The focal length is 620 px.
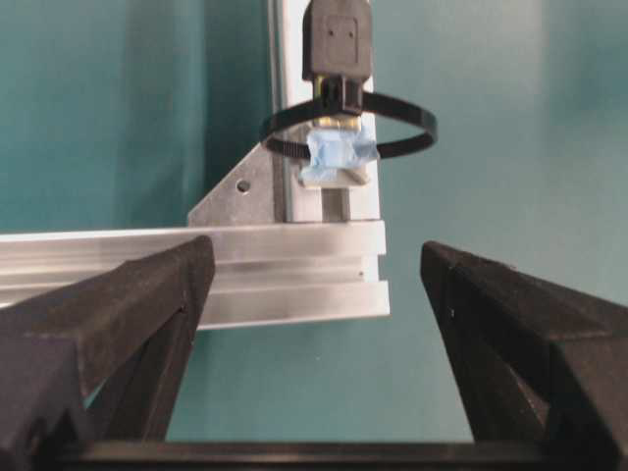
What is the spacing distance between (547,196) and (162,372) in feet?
0.57

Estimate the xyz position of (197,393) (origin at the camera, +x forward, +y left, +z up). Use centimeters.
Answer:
(20.8, 3.5, -5.4)

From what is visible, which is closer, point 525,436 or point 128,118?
point 525,436

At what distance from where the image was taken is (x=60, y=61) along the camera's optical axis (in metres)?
0.20

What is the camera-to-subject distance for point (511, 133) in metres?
0.24

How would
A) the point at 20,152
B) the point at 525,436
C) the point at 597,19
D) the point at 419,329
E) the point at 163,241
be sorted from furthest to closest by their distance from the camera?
1. the point at 597,19
2. the point at 419,329
3. the point at 20,152
4. the point at 163,241
5. the point at 525,436

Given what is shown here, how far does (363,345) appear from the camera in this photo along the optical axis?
0.724 ft

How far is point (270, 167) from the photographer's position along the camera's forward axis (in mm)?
193

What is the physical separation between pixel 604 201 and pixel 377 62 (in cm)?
10.6

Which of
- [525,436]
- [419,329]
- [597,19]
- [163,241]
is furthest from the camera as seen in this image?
[597,19]

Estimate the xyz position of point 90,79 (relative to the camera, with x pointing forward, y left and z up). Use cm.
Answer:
(20.7, 7.1, 5.1)

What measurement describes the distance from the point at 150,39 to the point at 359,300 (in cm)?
11.3

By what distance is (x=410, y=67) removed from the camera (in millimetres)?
231

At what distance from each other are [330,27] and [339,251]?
8.3 centimetres

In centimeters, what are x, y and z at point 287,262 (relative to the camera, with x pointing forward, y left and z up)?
(19.1, 0.5, -0.9)

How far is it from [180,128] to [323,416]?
0.11 meters

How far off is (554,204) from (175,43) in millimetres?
153

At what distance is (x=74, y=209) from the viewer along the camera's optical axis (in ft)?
0.67

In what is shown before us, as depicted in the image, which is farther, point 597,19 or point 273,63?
point 597,19

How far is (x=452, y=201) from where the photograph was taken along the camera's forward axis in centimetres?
23.1

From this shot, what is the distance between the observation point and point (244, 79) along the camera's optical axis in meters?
0.22

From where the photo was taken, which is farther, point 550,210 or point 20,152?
point 550,210

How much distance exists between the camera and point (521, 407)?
0.11 metres
